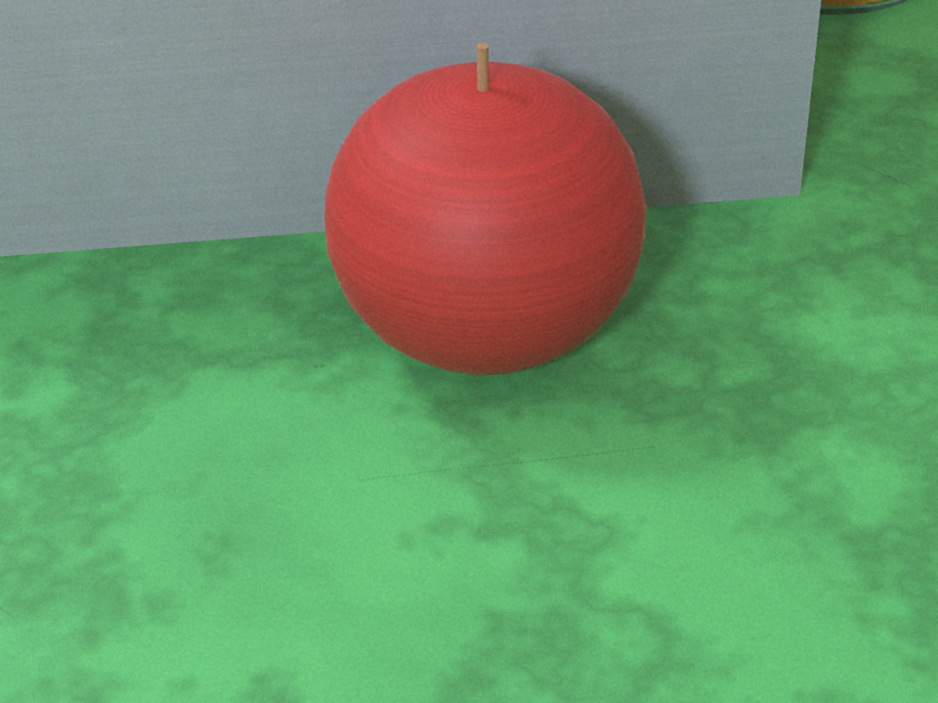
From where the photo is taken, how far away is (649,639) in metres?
0.365

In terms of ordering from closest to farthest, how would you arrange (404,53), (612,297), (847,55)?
(612,297) → (404,53) → (847,55)

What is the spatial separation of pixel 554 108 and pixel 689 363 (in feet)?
0.233

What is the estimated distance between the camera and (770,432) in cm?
41.3

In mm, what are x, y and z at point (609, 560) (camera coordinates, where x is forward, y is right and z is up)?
(382, 28, -42)

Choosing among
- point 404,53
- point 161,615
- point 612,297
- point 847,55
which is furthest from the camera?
point 847,55

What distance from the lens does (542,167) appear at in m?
0.390

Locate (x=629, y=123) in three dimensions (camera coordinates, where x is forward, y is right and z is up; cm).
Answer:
(46.8, 4.0, 5.6)

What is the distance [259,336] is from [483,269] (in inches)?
3.01

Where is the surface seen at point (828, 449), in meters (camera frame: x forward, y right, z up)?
(0.408, 0.077, -0.021)

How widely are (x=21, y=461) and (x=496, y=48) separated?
0.147 meters

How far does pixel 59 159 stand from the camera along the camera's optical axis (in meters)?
0.456

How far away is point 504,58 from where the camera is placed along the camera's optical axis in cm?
45.3

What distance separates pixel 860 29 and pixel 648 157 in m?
0.117

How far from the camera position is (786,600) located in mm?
372

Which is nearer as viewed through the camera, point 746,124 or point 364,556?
point 364,556

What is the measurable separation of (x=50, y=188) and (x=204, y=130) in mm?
41

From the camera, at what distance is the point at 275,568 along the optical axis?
15.03 inches

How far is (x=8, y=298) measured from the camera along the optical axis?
0.457 meters

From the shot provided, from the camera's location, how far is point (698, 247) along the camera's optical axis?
0.469 meters

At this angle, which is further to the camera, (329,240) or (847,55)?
(847,55)

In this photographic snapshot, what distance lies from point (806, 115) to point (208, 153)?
0.488ft
